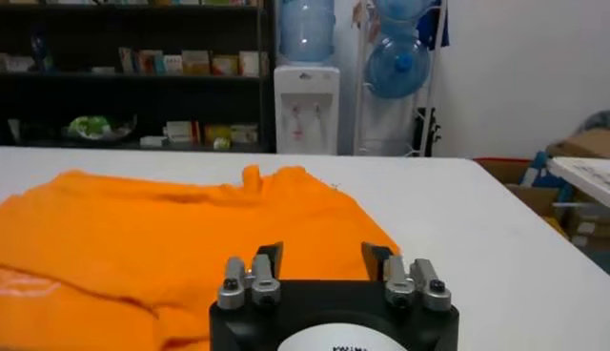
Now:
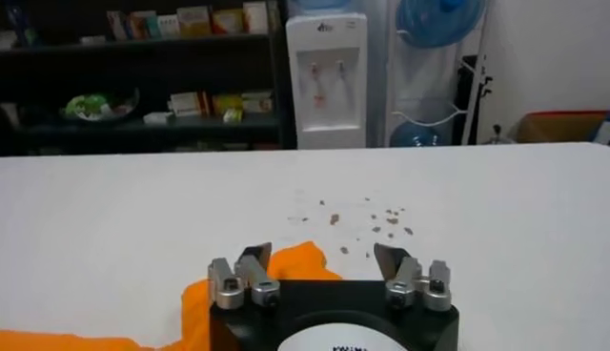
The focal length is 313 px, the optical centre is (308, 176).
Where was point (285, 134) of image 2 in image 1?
hidden
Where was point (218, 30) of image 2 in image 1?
[216, 71]
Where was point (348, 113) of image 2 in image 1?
[322, 147]
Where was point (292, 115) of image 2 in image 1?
[273, 147]
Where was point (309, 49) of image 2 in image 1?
[291, 92]
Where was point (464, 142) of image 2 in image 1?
hidden
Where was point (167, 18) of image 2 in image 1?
[172, 57]
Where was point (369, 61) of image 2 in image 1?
[342, 106]
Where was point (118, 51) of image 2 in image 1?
[124, 81]
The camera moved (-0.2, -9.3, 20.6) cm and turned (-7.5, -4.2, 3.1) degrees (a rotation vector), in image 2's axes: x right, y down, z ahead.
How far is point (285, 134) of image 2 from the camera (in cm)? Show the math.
In image 1: hidden, so can't triangulate
Estimated depth ≈ 148.9 cm
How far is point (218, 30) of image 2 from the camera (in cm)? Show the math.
In image 1: (216, 71)
Lens distortion: small
With the camera's turn undone = (216, 71) rotated by (7.5, 4.2, -3.1) degrees = (229, 31)
Shift in x = 229 - 218 = 11 px
Pixels from centre = 229 - 308 = -79 px
Depth = (focal length × move right - pixels from centre × move ahead) / shift = (313 × (-0.2) - (-79) × 20.6) / 11 = (-62.6 - (-1627.4)) / 11 = 1564.8 / 11 = 142.3 cm
